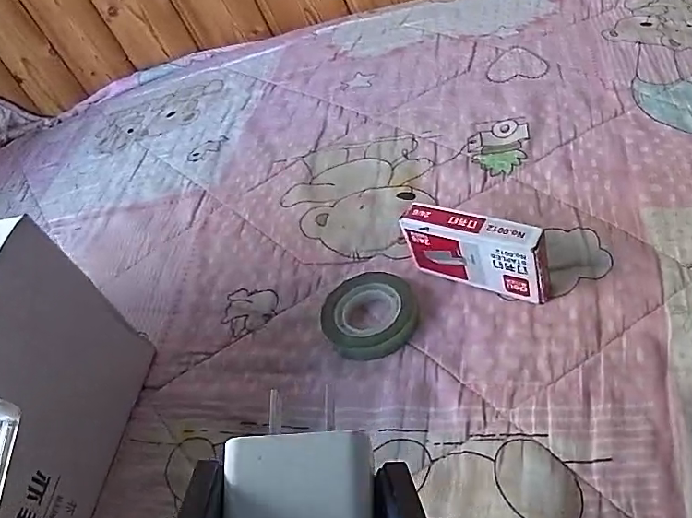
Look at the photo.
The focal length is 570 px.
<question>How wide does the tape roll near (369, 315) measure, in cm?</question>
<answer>4.7 centimeters</answer>
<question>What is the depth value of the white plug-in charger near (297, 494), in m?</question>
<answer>0.107 meters</answer>
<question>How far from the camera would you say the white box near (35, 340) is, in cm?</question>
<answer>25.1 centimeters</answer>
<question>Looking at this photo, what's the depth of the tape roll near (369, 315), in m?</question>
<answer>0.280 meters</answer>
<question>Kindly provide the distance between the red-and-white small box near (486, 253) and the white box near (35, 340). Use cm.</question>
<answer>21.4 centimeters</answer>
